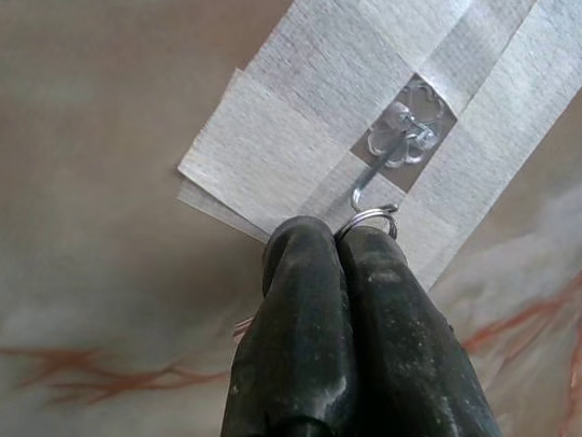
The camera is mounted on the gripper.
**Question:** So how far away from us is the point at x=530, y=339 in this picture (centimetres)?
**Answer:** 19.1 centimeters

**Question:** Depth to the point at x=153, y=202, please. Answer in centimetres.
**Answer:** 10.0 centimeters

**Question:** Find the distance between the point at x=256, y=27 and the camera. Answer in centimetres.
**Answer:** 9.0 centimeters

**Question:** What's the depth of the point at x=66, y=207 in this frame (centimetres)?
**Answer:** 9.3 centimeters

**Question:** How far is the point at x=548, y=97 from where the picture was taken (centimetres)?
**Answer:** 12.3 centimeters

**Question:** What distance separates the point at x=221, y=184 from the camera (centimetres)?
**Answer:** 10.3 centimeters

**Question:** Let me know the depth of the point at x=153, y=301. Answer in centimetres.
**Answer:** 11.2 centimeters

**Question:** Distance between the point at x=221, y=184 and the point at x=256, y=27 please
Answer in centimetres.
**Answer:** 3.6 centimeters

